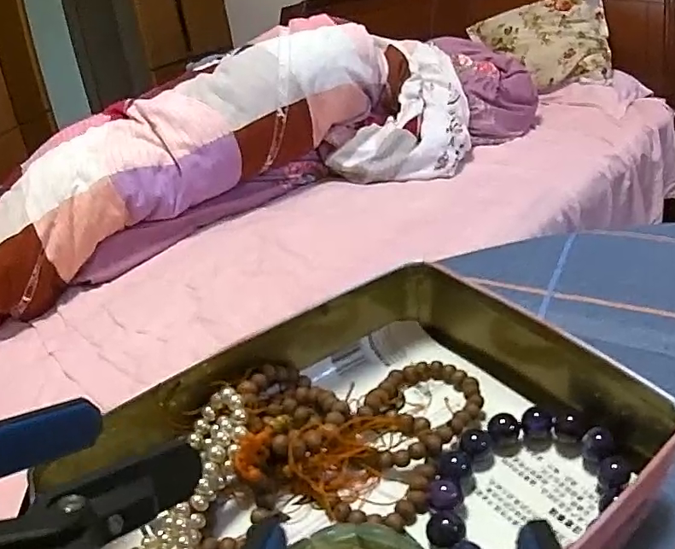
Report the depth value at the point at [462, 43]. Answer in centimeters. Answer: 127.3 centimeters
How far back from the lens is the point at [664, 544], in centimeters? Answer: 14.1 centimeters
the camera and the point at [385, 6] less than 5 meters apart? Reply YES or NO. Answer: YES
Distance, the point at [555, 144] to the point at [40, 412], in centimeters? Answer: 113.4 centimeters
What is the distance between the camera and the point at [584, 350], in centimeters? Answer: 17.5 centimeters
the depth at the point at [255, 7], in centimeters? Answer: 282.1 centimeters
